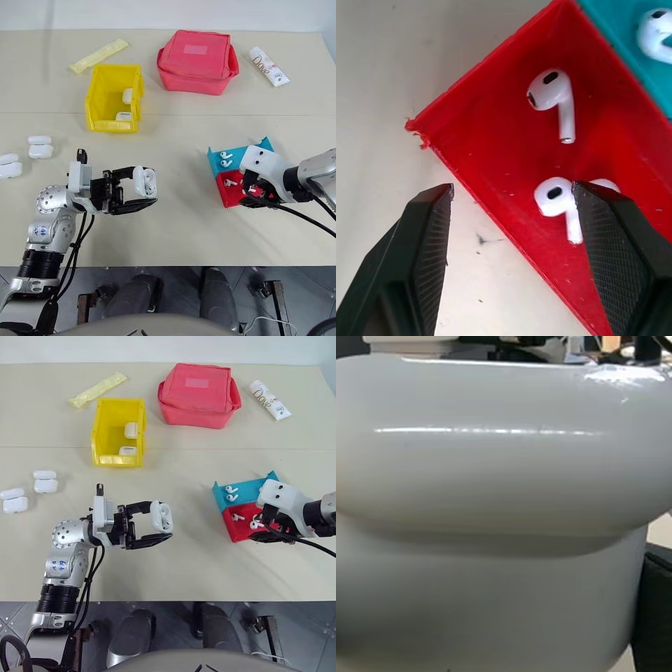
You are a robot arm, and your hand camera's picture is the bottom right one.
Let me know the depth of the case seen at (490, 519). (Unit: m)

Approximately 0.076 m.

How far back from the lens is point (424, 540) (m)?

Approximately 0.079 m.

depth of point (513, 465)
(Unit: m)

Approximately 0.073 m.

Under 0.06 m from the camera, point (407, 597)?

No.

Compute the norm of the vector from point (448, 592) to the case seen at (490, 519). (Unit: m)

Approximately 0.013 m.

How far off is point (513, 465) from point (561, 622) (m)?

Approximately 0.025 m.

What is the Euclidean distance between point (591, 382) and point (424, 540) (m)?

Approximately 0.030 m.

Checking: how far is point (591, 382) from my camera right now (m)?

Approximately 0.079 m.

